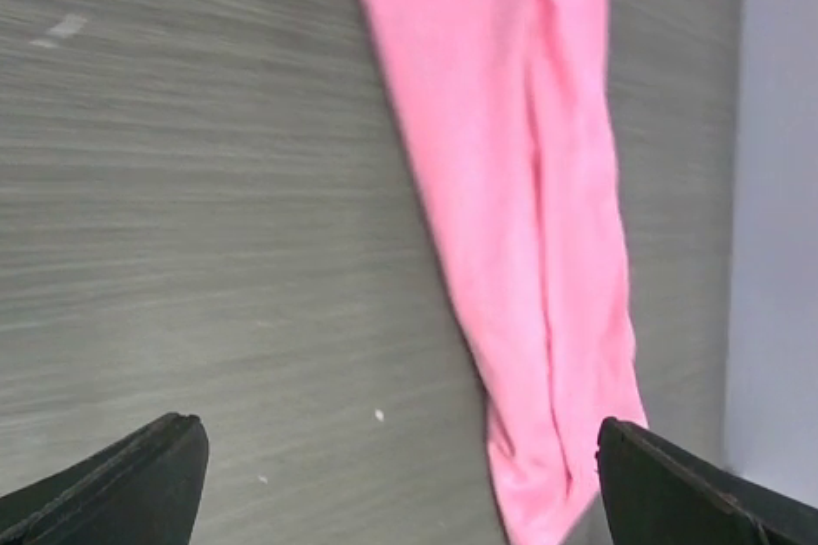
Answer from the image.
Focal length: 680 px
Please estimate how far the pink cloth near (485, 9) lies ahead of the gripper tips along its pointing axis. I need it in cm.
About 31.7 centimetres

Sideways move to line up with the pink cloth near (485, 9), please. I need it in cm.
4.7 centimetres to the right

